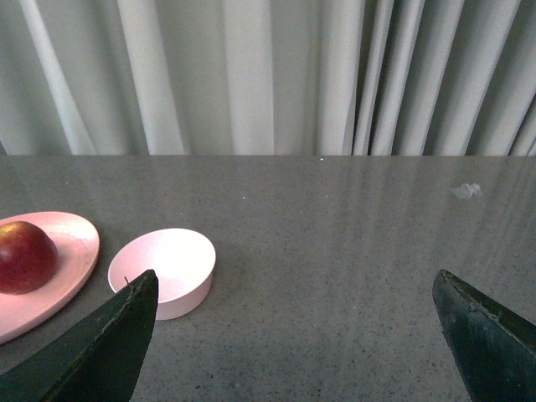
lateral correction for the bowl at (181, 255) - Left
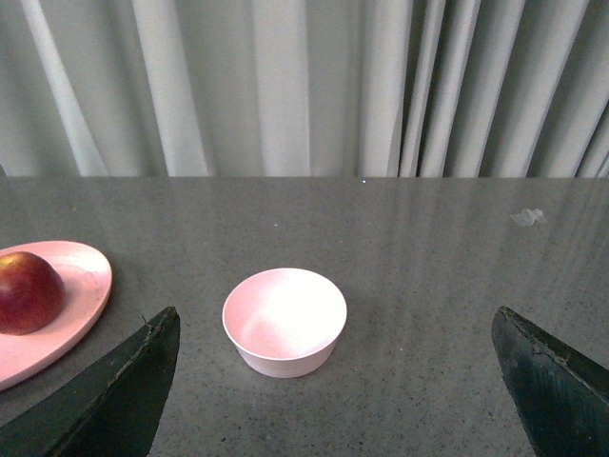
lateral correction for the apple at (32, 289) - Left
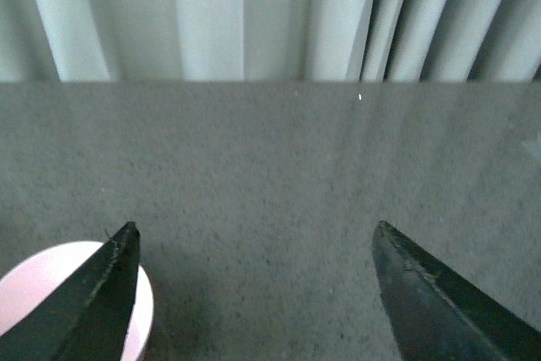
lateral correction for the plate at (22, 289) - Left
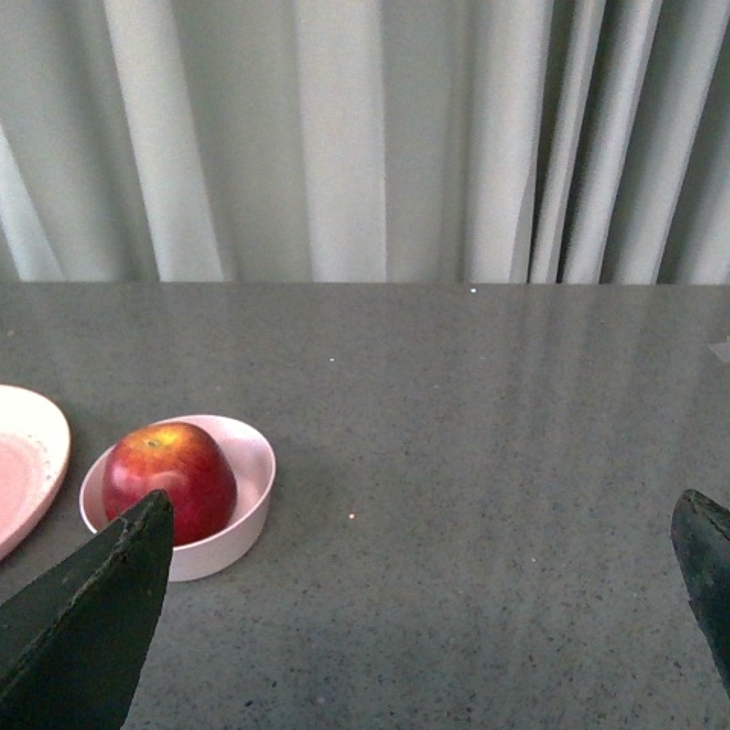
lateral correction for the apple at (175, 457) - Left
